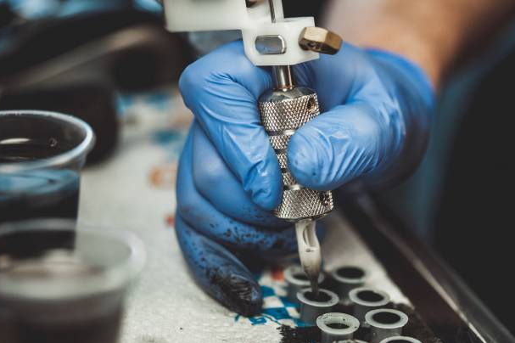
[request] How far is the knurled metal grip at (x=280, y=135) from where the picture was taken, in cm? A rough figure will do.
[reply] 37 centimeters.
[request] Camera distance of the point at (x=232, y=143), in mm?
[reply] 388 millimeters.
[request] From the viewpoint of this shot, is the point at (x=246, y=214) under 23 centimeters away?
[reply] No.
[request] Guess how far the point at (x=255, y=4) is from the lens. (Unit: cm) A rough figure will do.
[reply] 37 centimeters.
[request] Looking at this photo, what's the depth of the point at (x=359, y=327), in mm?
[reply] 374 millimeters.
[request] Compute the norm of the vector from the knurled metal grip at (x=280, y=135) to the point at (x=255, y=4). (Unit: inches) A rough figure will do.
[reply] 2 inches.
